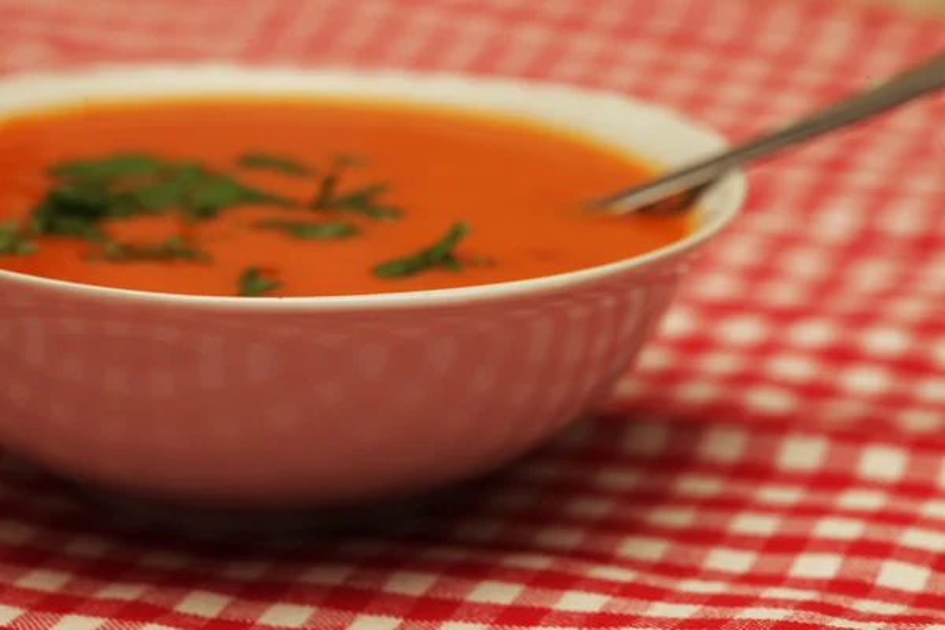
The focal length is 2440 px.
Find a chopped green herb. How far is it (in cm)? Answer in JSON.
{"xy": [151, 252], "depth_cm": 51.9}
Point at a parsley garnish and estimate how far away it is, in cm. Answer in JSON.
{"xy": [427, 257], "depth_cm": 52.2}
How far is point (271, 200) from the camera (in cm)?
55.8
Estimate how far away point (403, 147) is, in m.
0.619
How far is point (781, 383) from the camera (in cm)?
63.6
